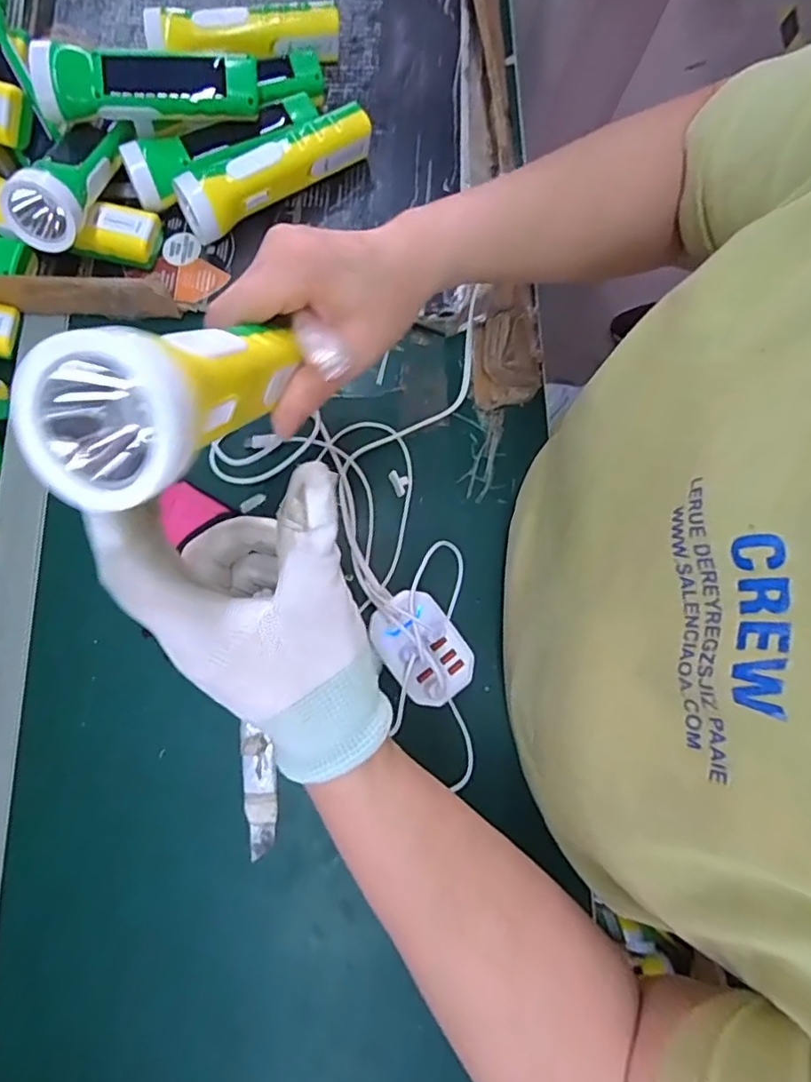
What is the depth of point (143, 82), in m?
0.420
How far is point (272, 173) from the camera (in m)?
0.444
